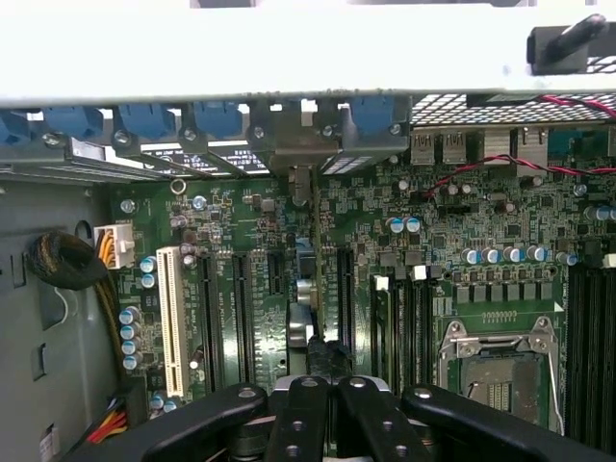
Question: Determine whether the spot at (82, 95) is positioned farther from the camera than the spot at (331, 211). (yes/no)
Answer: no

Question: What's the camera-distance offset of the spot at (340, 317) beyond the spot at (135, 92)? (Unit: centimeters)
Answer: 15.4

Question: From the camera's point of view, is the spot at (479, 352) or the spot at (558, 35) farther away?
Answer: spot at (479, 352)

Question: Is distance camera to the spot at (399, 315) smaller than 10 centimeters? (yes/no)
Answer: no

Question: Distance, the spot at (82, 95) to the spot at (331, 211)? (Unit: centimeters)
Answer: 16.3

